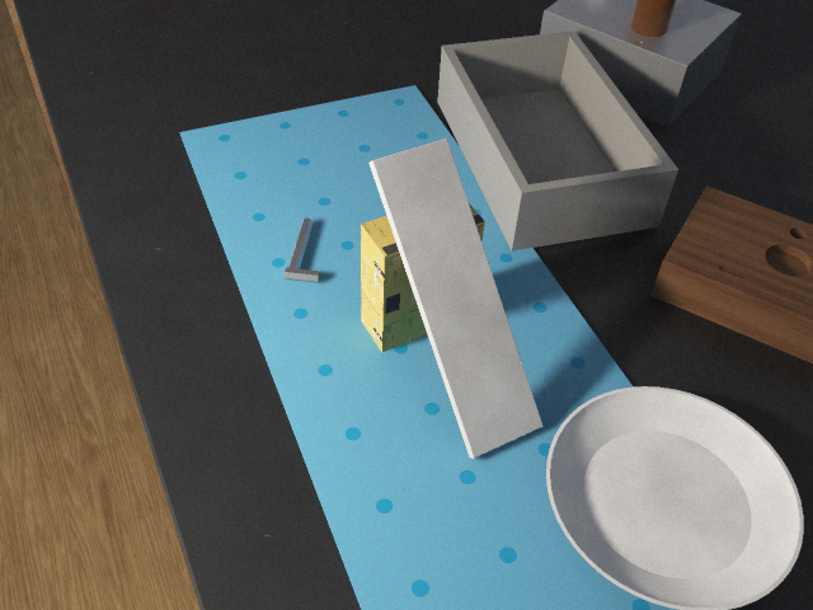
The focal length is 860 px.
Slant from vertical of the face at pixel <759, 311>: 0°
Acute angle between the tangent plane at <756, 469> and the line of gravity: 61°
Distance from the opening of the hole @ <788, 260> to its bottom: 8 millimeters
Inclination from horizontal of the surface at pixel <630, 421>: 26°
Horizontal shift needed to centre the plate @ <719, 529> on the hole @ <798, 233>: 238 millimeters
